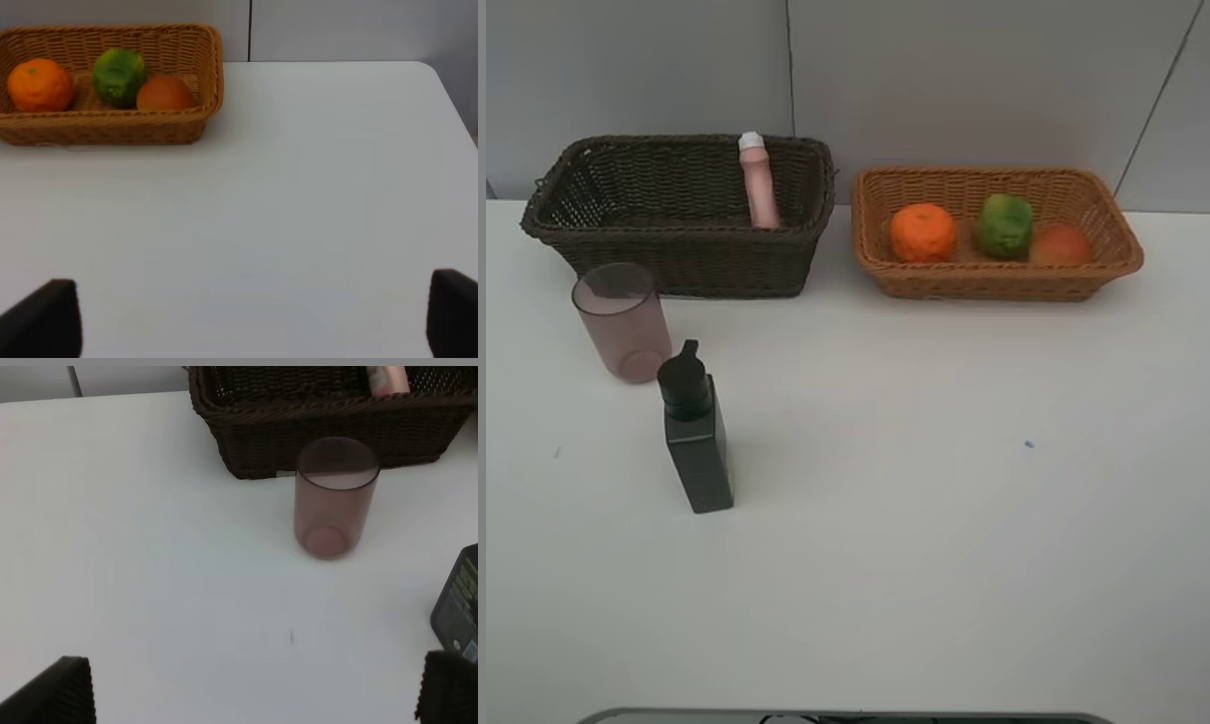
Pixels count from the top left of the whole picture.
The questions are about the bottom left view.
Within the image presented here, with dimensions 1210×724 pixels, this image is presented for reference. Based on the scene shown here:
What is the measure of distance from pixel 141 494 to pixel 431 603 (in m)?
0.31

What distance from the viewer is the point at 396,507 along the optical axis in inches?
20.67

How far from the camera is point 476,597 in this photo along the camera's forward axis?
0.36 metres

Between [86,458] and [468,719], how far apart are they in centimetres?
55.8

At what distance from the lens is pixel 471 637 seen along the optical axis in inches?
14.72

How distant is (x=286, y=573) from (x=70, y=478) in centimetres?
27.1

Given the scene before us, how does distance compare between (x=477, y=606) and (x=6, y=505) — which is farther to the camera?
(x=6, y=505)

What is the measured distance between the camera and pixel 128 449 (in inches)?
23.64

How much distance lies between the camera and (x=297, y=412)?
0.47m

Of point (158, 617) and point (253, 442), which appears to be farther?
point (253, 442)

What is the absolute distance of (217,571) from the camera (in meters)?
0.48

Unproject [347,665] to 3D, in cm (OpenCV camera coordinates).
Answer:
(8.8, 9.8, 41.1)

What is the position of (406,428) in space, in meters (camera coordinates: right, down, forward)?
(0.167, -0.117, 0.509)

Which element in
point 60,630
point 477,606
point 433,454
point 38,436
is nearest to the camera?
point 477,606

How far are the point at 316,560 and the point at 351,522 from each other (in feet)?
0.22

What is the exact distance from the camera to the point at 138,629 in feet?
1.44

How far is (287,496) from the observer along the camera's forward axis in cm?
54.1
